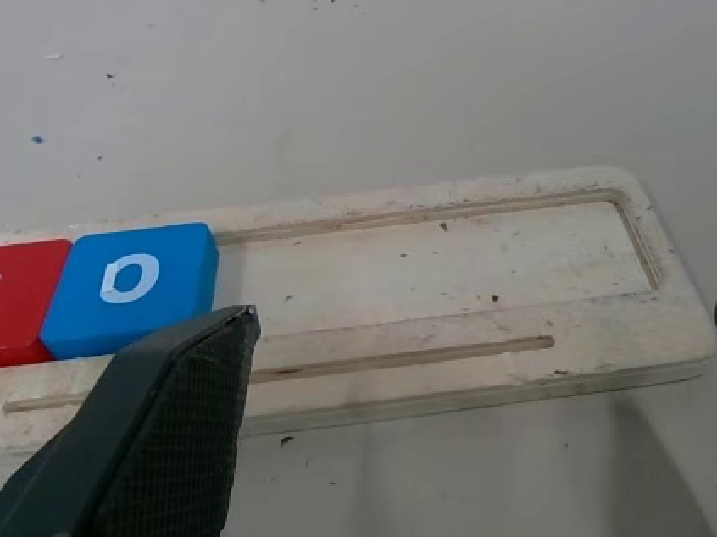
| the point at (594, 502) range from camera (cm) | 11.2 |
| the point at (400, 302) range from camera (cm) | 14.8 |
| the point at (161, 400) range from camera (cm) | 7.1 |
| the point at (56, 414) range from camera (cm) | 13.5 |
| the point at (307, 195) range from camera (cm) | 17.6 |
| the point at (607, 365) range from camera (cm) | 12.8 |
